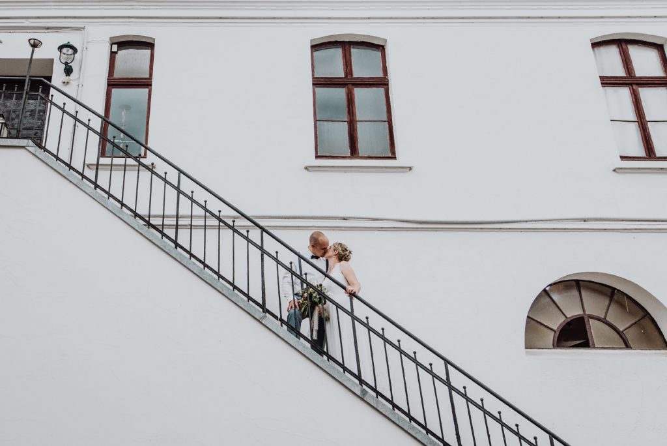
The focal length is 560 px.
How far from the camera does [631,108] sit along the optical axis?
26.0ft

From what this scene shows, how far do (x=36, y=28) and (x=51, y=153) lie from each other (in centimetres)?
314

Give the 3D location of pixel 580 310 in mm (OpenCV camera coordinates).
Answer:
(3069, 1082, 7031)

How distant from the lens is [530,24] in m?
8.16

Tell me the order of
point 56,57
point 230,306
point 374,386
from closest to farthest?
point 230,306, point 374,386, point 56,57

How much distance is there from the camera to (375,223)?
22.7 ft

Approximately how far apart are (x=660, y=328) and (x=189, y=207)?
19.7 ft

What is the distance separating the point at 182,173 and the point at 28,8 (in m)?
4.35

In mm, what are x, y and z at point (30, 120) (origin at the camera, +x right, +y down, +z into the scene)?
(-4260, -1435, 7953)

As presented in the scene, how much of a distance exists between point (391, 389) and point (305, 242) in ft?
6.76

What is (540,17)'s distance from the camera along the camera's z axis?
26.8 feet

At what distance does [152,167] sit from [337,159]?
7.57 feet

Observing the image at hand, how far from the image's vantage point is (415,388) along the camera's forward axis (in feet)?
20.6

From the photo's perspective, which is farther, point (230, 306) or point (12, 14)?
point (12, 14)

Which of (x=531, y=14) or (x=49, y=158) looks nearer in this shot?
(x=49, y=158)

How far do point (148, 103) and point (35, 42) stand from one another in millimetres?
1521

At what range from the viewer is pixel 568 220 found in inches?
277

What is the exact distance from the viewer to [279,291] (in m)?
5.91

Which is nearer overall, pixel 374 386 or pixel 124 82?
pixel 374 386

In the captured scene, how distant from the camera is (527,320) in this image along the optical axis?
6.97 m

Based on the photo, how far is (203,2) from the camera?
26.3 feet

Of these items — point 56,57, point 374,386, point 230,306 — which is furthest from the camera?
point 56,57

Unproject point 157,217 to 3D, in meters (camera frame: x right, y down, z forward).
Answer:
(-2.11, -0.07, 6.79)
